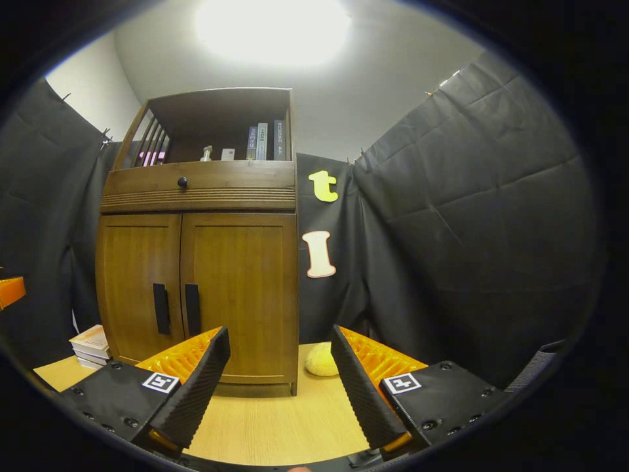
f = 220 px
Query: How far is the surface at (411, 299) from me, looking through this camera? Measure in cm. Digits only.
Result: 93.8
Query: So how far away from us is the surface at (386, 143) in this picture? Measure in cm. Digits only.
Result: 116.2
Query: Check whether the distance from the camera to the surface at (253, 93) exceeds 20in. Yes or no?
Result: yes
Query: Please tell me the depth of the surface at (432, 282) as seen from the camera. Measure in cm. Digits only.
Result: 82.0
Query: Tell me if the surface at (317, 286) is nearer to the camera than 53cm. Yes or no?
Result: no
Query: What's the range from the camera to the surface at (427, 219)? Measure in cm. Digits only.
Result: 86.5
